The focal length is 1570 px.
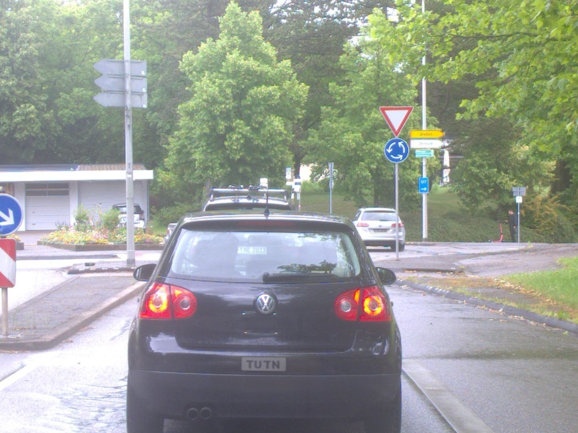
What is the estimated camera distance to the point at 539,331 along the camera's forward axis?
1963 cm

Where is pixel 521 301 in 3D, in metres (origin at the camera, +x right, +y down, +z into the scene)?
(3.42, 1.24, 23.19)

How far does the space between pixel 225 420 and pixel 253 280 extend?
1.74 meters

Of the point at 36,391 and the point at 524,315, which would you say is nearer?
the point at 36,391

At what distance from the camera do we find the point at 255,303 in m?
9.23

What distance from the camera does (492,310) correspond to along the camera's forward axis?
2300 cm

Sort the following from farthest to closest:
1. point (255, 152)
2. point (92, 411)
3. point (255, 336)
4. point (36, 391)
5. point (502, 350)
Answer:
point (255, 152)
point (502, 350)
point (36, 391)
point (92, 411)
point (255, 336)

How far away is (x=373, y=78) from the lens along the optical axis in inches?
3064

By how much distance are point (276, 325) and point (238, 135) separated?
212ft

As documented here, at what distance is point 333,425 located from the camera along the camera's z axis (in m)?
9.29

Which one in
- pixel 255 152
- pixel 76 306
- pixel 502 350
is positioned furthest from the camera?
pixel 255 152

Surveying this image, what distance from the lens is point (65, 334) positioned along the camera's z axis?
16.5m

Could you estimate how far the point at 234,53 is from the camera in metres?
74.5

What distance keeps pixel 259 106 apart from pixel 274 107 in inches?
34.5

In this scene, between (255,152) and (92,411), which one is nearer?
(92,411)

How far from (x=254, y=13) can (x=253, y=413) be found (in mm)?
65760

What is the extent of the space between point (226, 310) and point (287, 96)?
206ft

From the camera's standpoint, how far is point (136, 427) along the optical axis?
31.3 feet

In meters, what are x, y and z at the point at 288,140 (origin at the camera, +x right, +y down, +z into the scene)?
(-0.05, -3.45, 72.02)

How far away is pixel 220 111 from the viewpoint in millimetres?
71760

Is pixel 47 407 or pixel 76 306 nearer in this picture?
pixel 47 407

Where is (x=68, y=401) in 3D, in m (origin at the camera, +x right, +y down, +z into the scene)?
(-1.70, 1.42, 12.06)

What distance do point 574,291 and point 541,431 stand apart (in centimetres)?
1301
